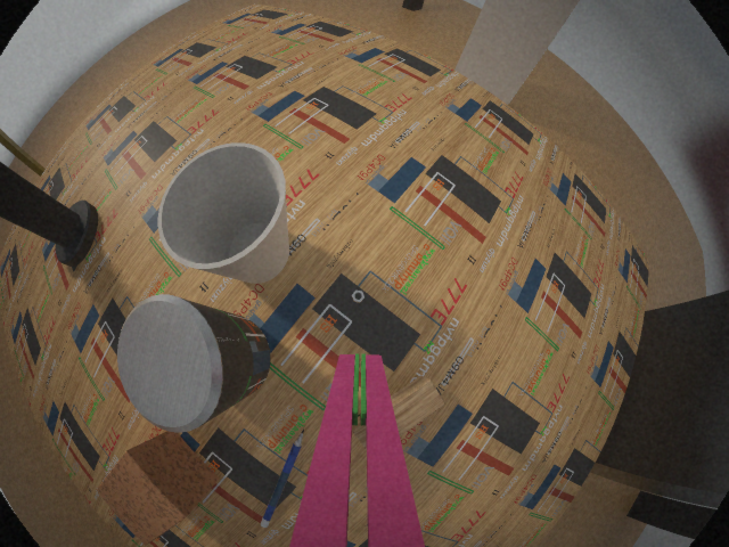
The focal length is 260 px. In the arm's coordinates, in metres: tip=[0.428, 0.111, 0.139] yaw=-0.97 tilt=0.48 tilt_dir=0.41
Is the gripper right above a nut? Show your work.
Nut: pixel (360, 293)
Going straight down, the gripper lands at: (349, 350)
Gap right in the picture ≈ 0.009 m
Gap up in the picture ≈ 0.050 m
Picture right, in the arm's axes = (cos(yaw), sin(yaw)) = (cos(-0.97), sin(-0.97)) = (0.565, -0.825)
Picture up, in the arm's axes = (-sin(yaw), cos(yaw)) = (0.825, 0.565)
Move = gap right × picture right + gap up × picture up = 0.009 × (0.565, -0.825) + 0.050 × (0.825, 0.565) = (0.046, 0.021) m
New position = tip + move = (0.428, 0.111) + (0.046, 0.021) = (0.474, 0.132) m
Distance to move = √(0.046² + 0.021²) = 0.051 m
Lined up (within 0.02 m)? 0.051 ≥ 0.02, so no
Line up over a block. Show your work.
Block: pixel (409, 407)
Going straight down, the gripper lands at: (349, 350)
Gap right in the picture ≈ 0.047 m
Gap up in the picture ≈ -0.045 m
Picture right, in the arm's axes = (cos(yaw), sin(yaw)) = (cos(-0.97), sin(-0.97)) = (0.565, -0.825)
Picture up, in the arm's axes = (-sin(yaw), cos(yaw)) = (0.825, 0.565)
Move = gap right × picture right + gap up × picture up = 0.047 × (0.565, -0.825) + (-0.045) × (0.825, 0.565) = (-0.011, -0.064) m
New position = tip + move = (0.428, 0.111) + (-0.011, -0.064) = (0.417, 0.047) m
Distance to move = √((-0.011)² + (-0.064)²) = 0.065 m
Lined up before the move (within 0.02 m)? 0.065 ≥ 0.02, so no
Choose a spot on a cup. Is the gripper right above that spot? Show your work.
Cup: pixel (228, 213)
Going straight down, the gripper lands at: (349, 350)
Gap right in the picture ≈ -0.108 m
Gap up in the picture ≈ 0.107 m
Picture right, in the arm's axes = (cos(yaw), sin(yaw)) = (cos(-0.97), sin(-0.97)) = (0.565, -0.825)
Picture up, in the arm's axes = (-sin(yaw), cos(yaw)) = (0.825, 0.565)
Move = gap right × picture right + gap up × picture up = -0.108 × (0.565, -0.825) + 0.107 × (0.825, 0.565) = (0.027, 0.150) m
New position = tip + move = (0.428, 0.111) + (0.027, 0.150) = (0.455, 0.261) m
Distance to move = √(0.027² + 0.150²) = 0.152 m
Lined up (within 0.02 m)? 0.152 ≥ 0.02, so no
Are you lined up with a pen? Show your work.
Pen: pixel (283, 480)
Going straight down, the gripper lands at: (349, 350)
Gap right in the picture ≈ -0.057 m
Gap up in the picture ≈ -0.124 m
Picture right, in the arm's axes = (cos(yaw), sin(yaw)) = (cos(-0.97), sin(-0.97)) = (0.565, -0.825)
Picture up, in the arm's axes = (-sin(yaw), cos(yaw)) = (0.825, 0.565)
Move = gap right × picture right + gap up × picture up = -0.057 × (0.565, -0.825) + (-0.124) × (0.825, 0.565) = (-0.135, -0.023) m
New position = tip + move = (0.428, 0.111) + (-0.135, -0.023) = (0.293, 0.088) m
Distance to move = √((-0.135)² + (-0.023)²) = 0.137 m
Lined up (within 0.02 m)? 0.137 ≥ 0.02, so no
